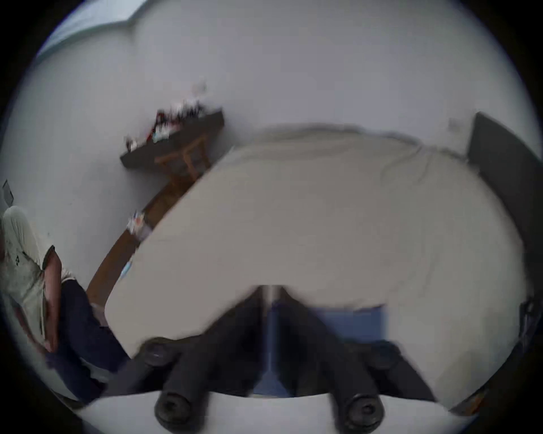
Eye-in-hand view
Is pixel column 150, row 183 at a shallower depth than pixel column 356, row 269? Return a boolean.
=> False
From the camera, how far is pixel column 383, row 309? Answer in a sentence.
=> The distance from the camera to pixel column 383, row 309 comes out to 0.243 m.
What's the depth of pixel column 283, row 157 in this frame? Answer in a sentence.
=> The distance from the camera to pixel column 283, row 157 comes out to 0.755 m.
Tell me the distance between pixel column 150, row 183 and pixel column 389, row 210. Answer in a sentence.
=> The distance of pixel column 150, row 183 from pixel column 389, row 210 is about 2.033 m.
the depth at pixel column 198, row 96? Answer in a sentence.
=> The z-distance from the camera to pixel column 198, row 96 is 1.077 m.
